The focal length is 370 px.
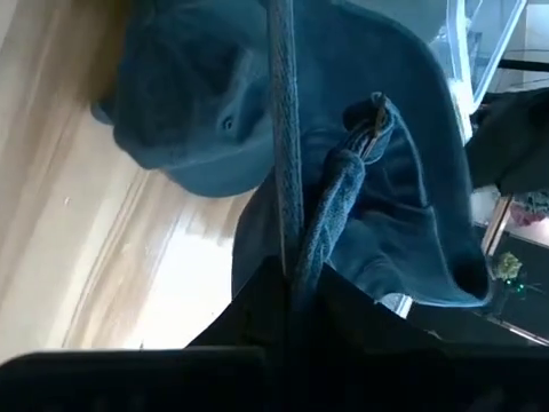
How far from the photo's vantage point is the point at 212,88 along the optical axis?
19.8 centimetres

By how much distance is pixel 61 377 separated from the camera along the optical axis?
0.113ft

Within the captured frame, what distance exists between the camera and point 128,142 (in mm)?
196

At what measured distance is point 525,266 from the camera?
279.1 centimetres

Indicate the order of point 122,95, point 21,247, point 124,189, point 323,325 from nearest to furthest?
1. point 323,325
2. point 122,95
3. point 21,247
4. point 124,189

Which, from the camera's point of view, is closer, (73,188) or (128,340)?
(73,188)

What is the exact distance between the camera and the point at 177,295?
14.16 inches

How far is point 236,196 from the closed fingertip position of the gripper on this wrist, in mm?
274

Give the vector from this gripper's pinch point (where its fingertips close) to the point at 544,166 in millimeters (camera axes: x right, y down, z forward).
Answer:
(138, -40, 94)

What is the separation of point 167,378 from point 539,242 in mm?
3430

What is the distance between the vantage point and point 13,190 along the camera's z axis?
20.9cm

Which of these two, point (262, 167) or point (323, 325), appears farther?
point (262, 167)

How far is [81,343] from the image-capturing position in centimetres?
28.3

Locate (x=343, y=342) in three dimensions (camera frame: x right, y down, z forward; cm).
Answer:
(1.2, 2.4, 6.4)

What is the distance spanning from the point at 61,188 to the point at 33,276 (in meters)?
0.061

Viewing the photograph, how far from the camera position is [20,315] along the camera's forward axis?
23.7 centimetres

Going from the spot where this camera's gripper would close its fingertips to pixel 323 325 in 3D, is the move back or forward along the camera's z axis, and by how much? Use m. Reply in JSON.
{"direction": "back", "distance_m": 0.033}

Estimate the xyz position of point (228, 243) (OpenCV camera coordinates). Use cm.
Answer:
(-5.0, 4.0, 39.9)

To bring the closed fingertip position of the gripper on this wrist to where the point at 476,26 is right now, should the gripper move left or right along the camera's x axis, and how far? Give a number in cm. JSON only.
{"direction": "right", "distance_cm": 21.9}

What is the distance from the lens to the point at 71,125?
8.83 inches

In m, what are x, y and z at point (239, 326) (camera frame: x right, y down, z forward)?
(-0.006, 0.021, 0.064)

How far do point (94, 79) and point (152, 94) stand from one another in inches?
2.61

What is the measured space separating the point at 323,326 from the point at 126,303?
0.900 feet

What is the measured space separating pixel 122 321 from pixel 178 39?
0.778ft

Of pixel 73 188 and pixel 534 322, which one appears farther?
pixel 534 322

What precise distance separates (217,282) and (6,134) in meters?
0.256

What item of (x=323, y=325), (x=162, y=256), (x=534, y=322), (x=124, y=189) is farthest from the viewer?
(x=534, y=322)
